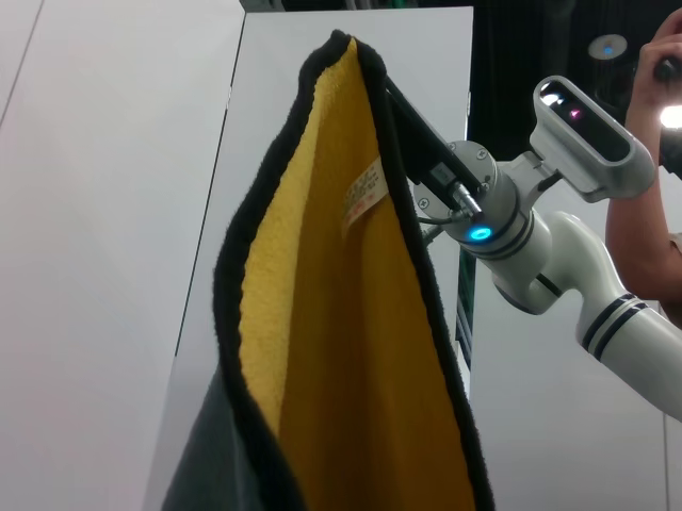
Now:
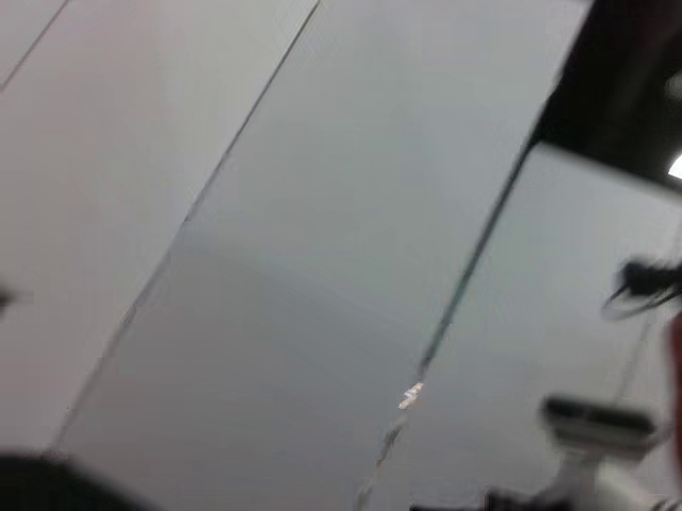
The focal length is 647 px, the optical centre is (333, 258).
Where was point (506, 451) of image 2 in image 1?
[594, 453]
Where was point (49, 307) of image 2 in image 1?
[81, 487]
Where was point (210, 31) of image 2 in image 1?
[144, 164]
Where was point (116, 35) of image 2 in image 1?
[52, 203]
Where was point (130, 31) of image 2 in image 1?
[65, 194]
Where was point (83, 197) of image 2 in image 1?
[76, 366]
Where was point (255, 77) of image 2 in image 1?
[204, 189]
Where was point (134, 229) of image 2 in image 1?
[140, 377]
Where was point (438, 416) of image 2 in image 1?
[512, 444]
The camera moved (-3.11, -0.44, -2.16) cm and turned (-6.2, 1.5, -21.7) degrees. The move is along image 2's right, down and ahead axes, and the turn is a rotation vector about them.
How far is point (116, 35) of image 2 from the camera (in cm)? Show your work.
In image 1: (52, 203)
Lens distortion: small
Without the rotation = (52, 203) rotated by (6.2, -1.5, 21.7) degrees = (80, 24)
Disparity in x = 80 - 116 = -36 px
Pixels from centre = 80 - 333 = -253 px
Depth = (focal length * move right - pixels from centre * move ahead) / disparity = (647 * (-3.11) - (-253) * (-2.16)) / (-36) = (-2012.17 - 546.48) / (-36) = -2558.65 / (-36) = 71.1 cm
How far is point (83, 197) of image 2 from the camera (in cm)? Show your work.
In image 1: (76, 366)
Lens distortion: small
Without the rotation = (76, 366) rotated by (6.2, -1.5, 21.7) degrees = (49, 191)
Disparity in x = 49 - 83 = -34 px
Pixels from centre = 49 - 333 = -284 px
Depth = (focal length * move right - pixels from centre * move ahead) / disparity = (647 * (-3.11) - (-284) * (-2.16)) / (-34) = (-2012.17 - 613.44) / (-34) = -2625.61 / (-34) = 77.2 cm
